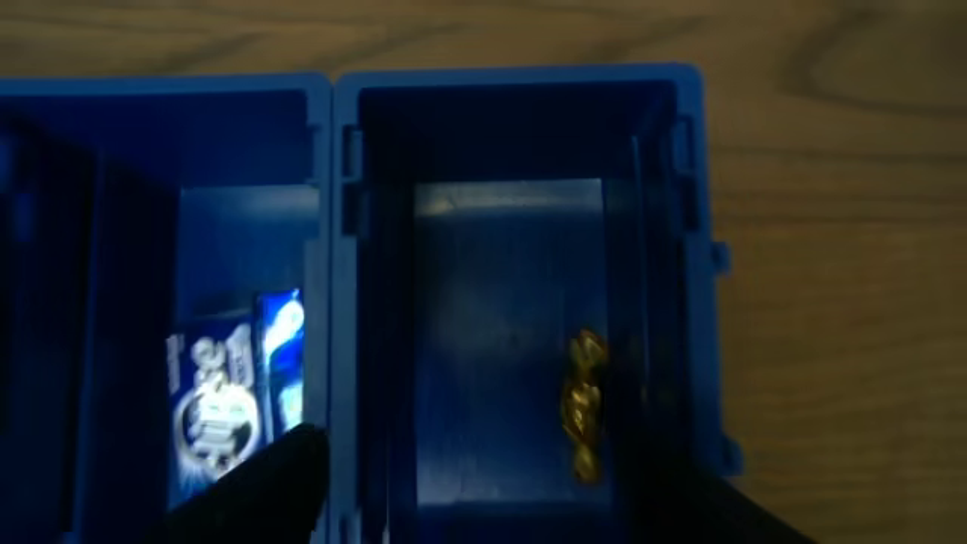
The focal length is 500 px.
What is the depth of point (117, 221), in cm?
17.6
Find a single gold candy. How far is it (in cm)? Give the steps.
Position in the image: (582, 407)
Endpoints: (577, 477), (587, 330)
Apparent size = √((587 − 577)² + (477 − 330)²) = 147 px
True size ≈ 5.7 cm
Depth = focal length × true size ÷ apparent size = 500 × 5.7 ÷ 147 = 19.4 cm
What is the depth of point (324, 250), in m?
0.133
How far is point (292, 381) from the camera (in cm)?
17.9
